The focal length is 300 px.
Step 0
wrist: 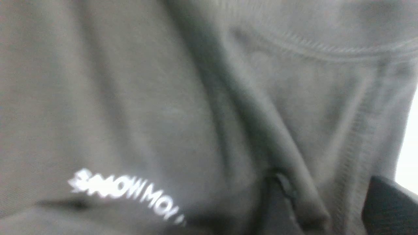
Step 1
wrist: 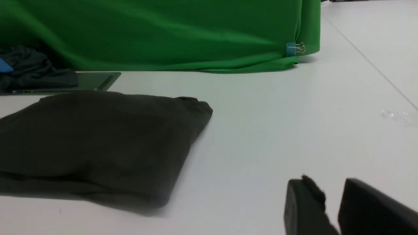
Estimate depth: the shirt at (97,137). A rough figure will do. roughly 38 cm
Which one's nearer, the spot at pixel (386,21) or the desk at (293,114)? the desk at (293,114)
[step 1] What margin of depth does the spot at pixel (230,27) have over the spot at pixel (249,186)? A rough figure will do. roughly 30 cm
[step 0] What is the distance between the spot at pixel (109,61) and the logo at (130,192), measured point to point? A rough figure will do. roughly 6 cm
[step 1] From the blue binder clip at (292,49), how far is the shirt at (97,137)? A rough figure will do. roughly 46 cm
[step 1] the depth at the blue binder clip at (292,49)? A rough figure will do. roughly 66 cm
